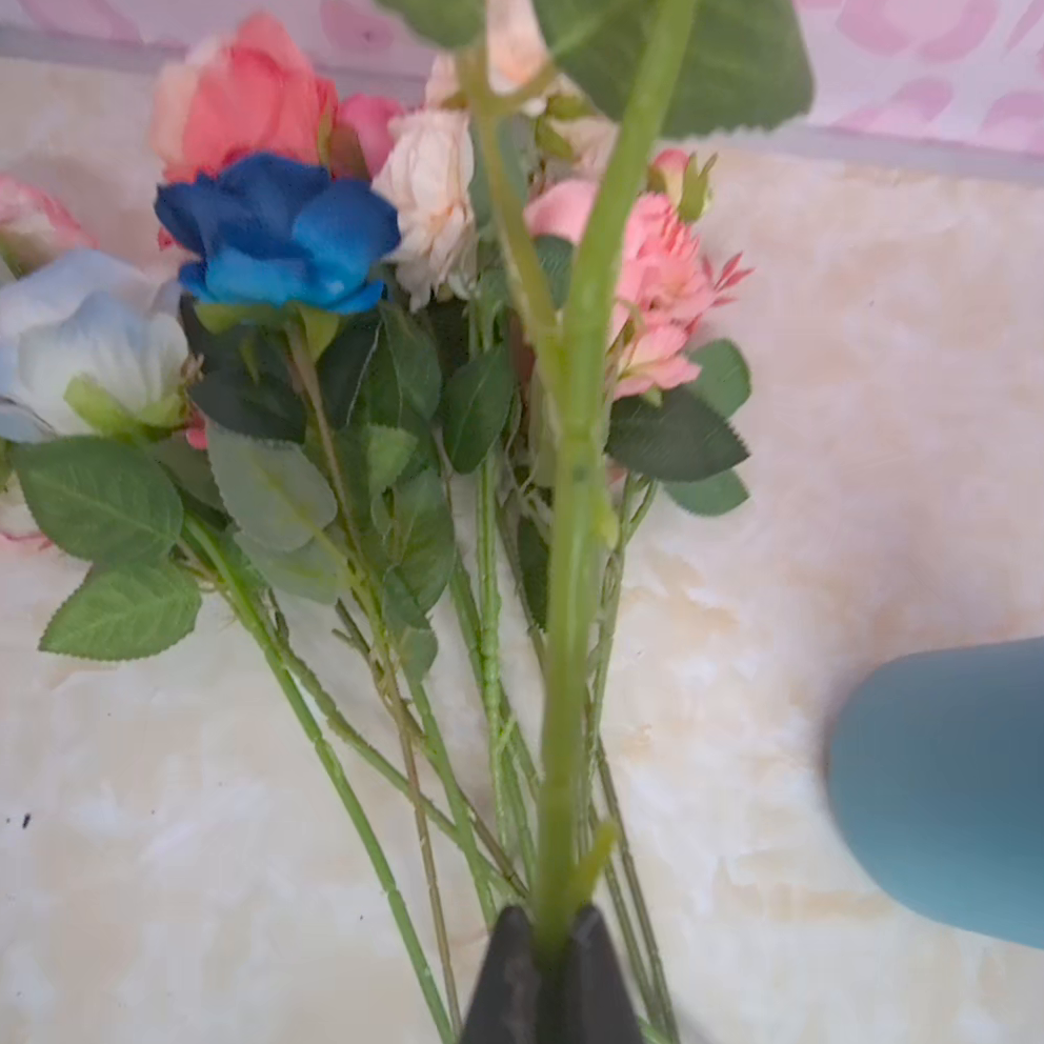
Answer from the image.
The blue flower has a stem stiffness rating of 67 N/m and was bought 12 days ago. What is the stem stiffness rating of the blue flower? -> The blue flower's stem stiffness rating is 67 N/m.
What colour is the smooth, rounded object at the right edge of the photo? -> The rounded object at the right edge is teal.
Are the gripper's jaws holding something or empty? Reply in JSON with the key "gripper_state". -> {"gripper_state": "holding something"}
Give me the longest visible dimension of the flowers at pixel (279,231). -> 0.076 m
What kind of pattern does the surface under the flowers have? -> Cream, marble-like mottling
